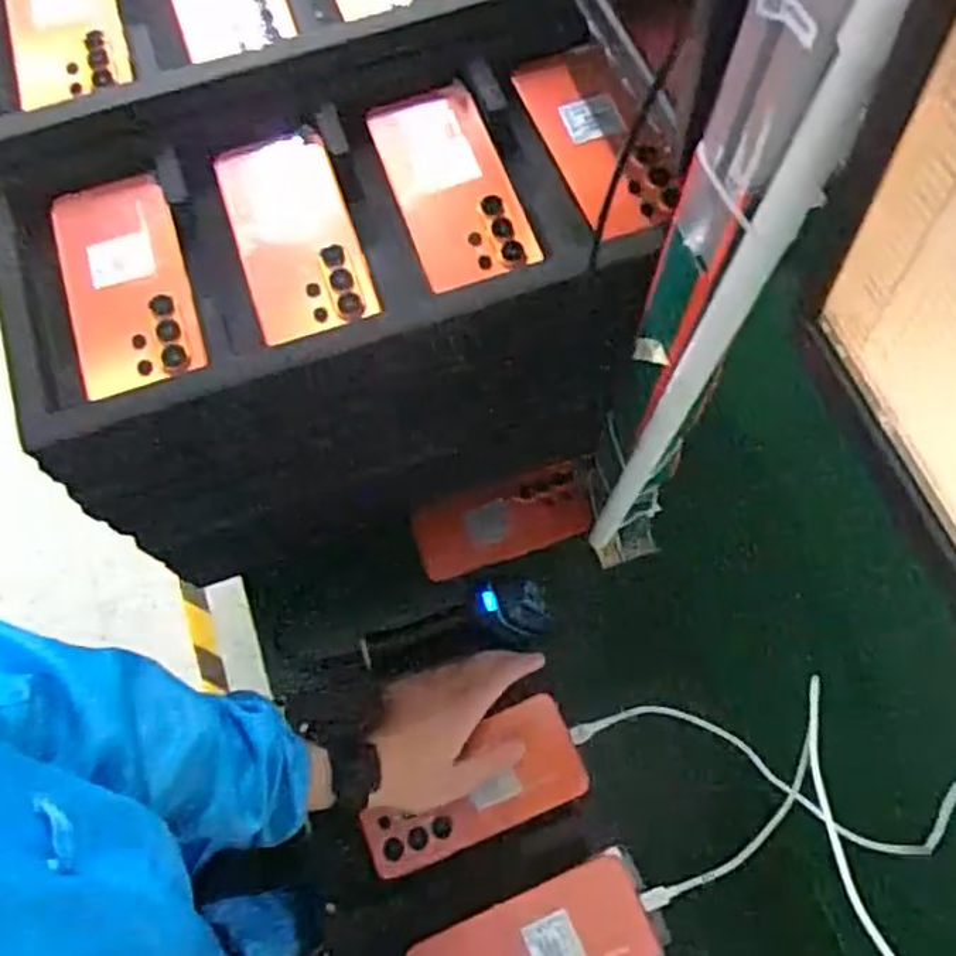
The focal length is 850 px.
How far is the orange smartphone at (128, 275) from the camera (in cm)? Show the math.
Opposite edges: (98, 186), (147, 386)
True size across the line of sight ≈ 13.4 cm
Size in pixels = √((147 - 98)² + (386 - 186)²) = 206 px
Depth = focal length × true size / size in pixels = 850 × 13.4 / 206 = 55.3 cm
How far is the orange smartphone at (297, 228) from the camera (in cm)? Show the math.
Opposite edges: (264, 143), (323, 332)
True size across the line of sight ≈ 13.4 cm
Size in pixels = √((323 - 264)² + (332 - 143)²) = 198 px
Depth = focal length × true size / size in pixels = 850 × 13.4 / 198 = 57.5 cm
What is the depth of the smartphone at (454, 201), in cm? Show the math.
Opposite edges: (417, 97), (489, 280)
True size across the line of sight ≈ 13.7 cm
Size in pixels = √((489 - 417)² + (280 - 97)²) = 197 px
Depth = focal length × true size / size in pixels = 850 × 13.7 / 197 = 59.1 cm
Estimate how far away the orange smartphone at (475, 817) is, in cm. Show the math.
Opposite edges: (363, 836), (573, 741)
True size across the line of sight ≈ 17.5 cm
Size in pixels = √((573 - 363)² + (836 - 741)²) = 230 px
Depth = focal length × true size / size in pixels = 850 × 17.5 / 230 = 64.7 cm
